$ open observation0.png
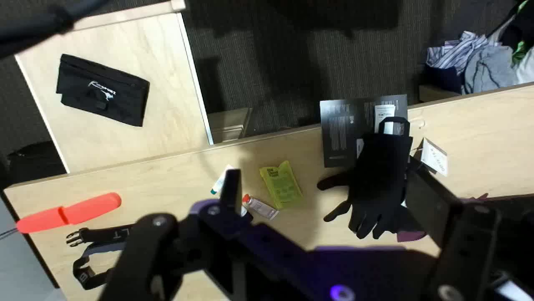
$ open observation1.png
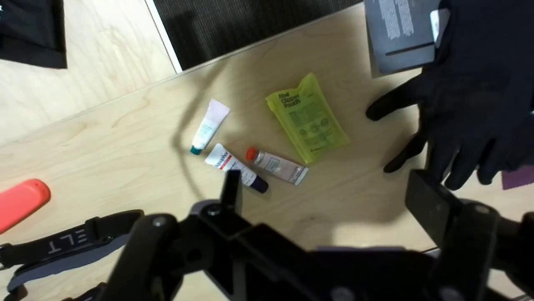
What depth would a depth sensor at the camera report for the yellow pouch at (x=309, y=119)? about 14.1 inches
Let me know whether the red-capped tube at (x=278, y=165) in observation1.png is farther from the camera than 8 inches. yes
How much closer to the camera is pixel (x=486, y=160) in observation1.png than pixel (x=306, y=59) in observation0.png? 37.8 inches
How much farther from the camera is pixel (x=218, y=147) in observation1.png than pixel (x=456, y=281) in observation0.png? 11.8 inches
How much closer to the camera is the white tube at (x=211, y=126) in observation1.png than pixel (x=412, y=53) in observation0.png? 36.3 inches
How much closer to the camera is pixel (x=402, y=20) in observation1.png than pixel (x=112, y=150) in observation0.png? 13.9 inches
